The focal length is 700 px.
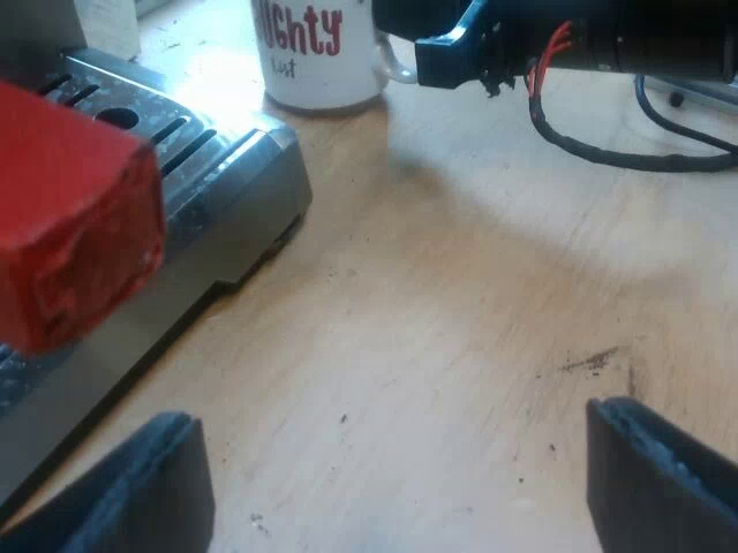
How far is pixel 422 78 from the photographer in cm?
32.6

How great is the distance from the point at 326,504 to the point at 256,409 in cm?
4.8

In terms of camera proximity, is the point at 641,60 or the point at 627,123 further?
the point at 627,123

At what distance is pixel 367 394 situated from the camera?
0.286m

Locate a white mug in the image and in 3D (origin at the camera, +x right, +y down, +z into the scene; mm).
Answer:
(317, 53), at (-34, -135, 393)

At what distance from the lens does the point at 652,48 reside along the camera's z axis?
0.285 meters

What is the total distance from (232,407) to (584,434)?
0.461 ft

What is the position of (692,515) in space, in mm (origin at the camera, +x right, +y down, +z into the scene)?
(38, 27, 85)

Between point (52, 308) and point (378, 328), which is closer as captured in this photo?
point (52, 308)

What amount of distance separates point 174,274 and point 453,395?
0.399 feet

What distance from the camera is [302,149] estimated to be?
1.310 ft

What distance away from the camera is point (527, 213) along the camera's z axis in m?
0.381

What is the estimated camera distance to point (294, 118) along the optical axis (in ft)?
1.377

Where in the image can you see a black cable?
[644, 160]

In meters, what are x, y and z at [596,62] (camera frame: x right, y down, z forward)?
(0.095, -0.101, 0.306)

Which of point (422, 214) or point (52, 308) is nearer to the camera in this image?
point (52, 308)

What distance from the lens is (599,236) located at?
0.372m

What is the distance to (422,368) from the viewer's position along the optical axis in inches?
11.74

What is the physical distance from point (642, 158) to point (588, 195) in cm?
5.1
